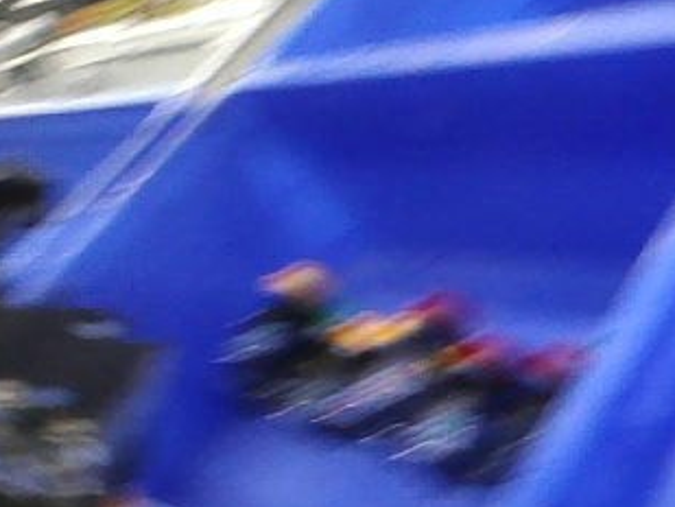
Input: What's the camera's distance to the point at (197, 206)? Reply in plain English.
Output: Roughly 725mm from the viewpoint.
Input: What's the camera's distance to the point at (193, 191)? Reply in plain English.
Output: Roughly 723mm from the viewpoint.
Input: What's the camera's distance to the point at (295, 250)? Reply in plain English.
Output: Roughly 776mm from the viewpoint.
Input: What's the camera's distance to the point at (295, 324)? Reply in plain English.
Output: Roughly 698mm from the viewpoint.
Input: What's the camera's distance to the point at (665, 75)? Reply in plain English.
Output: Roughly 504mm from the viewpoint.
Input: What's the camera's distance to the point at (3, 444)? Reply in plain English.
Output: Roughly 238mm from the viewpoint.
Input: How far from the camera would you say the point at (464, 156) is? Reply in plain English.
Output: I'd estimate 644mm.
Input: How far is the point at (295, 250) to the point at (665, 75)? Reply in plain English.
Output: 338mm or so.
